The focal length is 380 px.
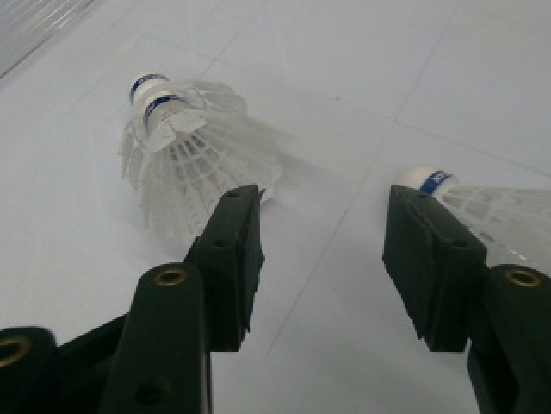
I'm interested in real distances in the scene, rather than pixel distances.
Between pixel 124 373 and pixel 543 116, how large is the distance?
225 millimetres

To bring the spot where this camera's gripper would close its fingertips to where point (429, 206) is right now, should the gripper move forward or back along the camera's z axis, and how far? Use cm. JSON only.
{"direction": "back", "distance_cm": 2.3}

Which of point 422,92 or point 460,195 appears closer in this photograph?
point 460,195

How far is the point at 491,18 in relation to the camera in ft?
0.749

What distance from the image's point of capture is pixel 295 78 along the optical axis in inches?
8.85

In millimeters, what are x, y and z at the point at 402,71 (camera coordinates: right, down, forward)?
(75, -80, 217)

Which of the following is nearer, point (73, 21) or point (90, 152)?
point (90, 152)

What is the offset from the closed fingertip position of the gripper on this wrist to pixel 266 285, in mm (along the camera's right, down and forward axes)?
(-18, 29, 56)

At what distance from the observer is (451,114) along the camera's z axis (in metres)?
0.198

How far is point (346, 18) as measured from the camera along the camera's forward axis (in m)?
0.245

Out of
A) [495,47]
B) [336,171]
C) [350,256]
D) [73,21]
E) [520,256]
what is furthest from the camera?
[73,21]

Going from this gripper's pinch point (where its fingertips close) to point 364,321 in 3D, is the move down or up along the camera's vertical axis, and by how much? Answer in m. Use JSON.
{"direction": "down", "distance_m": 0.041}

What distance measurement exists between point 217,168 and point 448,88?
0.137 meters

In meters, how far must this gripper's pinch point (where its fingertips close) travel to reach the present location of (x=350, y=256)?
0.062

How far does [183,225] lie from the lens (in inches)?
7.36

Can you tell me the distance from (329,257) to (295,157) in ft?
0.191

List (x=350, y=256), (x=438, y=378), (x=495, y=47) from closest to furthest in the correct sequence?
1. (x=438, y=378)
2. (x=350, y=256)
3. (x=495, y=47)

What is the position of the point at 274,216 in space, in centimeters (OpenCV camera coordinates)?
(0.0, 0.5, 18.3)

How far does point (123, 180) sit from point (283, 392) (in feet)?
0.445

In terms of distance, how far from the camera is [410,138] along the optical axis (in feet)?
0.637

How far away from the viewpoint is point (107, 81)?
0.245 m

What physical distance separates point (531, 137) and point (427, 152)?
54 millimetres

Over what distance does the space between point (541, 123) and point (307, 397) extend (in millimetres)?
179

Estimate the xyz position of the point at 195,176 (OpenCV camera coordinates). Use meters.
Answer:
(-0.042, -0.016, 0.200)

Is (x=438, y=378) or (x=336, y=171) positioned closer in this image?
(x=438, y=378)

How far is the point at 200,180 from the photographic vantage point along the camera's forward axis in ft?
0.651

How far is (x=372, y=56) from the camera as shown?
0.741 ft
